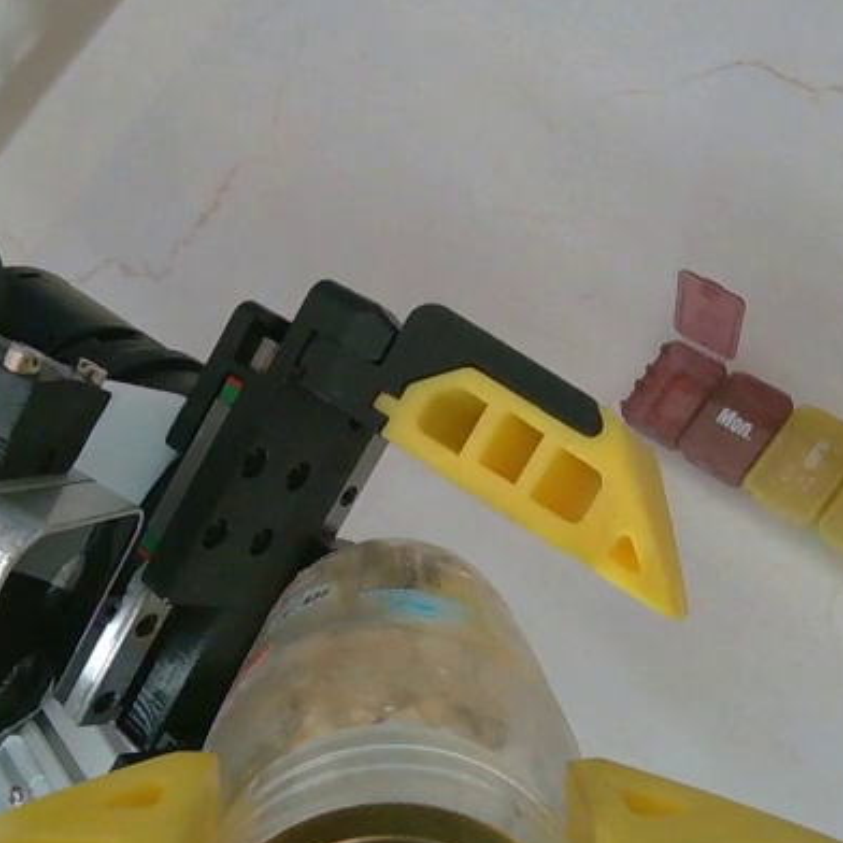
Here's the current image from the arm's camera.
Could you tell me the width of the small dark red square box @ (745, 409)?
(a) 46 millimetres
(b) 78 millimetres
(c) 133 millimetres
(d) 27 millimetres
Answer: d
Sanity check: how long is the small dark red square box @ (745, 409) really?
(a) 40 millimetres
(b) 163 millimetres
(c) 20 millimetres
(d) 81 millimetres
Answer: a
